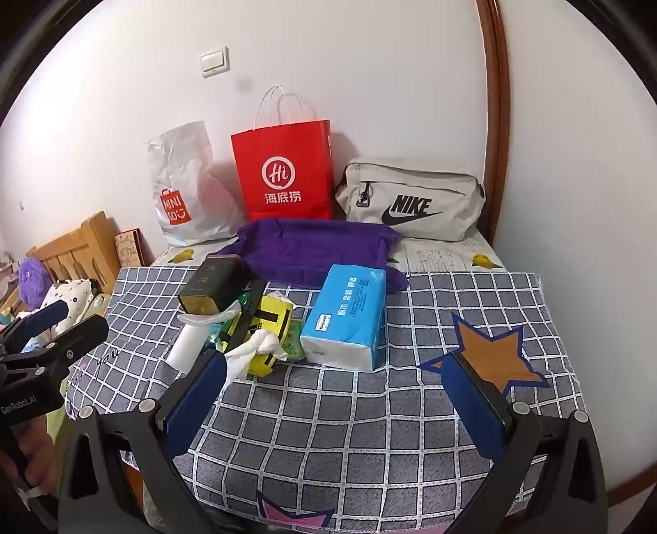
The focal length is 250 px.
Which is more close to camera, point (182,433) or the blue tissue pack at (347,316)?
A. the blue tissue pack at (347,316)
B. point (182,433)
B
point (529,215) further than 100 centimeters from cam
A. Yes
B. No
B
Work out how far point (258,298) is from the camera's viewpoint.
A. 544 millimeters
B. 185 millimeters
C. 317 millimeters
C
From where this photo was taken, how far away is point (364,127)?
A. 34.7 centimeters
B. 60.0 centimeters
B
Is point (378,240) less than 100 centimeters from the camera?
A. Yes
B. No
A
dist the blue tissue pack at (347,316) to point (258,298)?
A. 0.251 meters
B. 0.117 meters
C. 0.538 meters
B
